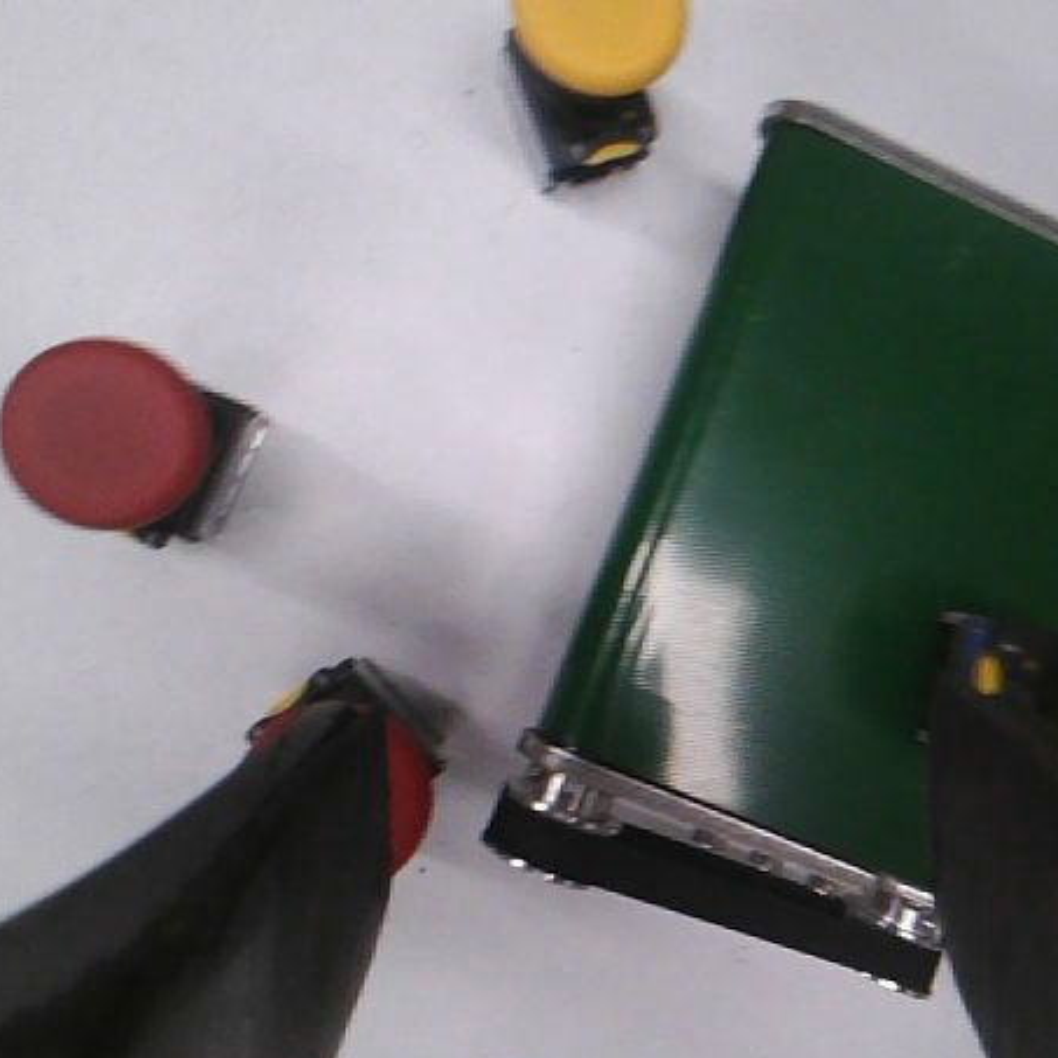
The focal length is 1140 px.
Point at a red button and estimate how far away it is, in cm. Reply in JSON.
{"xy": [103, 426], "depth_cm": 22.2}
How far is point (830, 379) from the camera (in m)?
0.253
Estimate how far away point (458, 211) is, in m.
0.311
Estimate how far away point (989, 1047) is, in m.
0.105
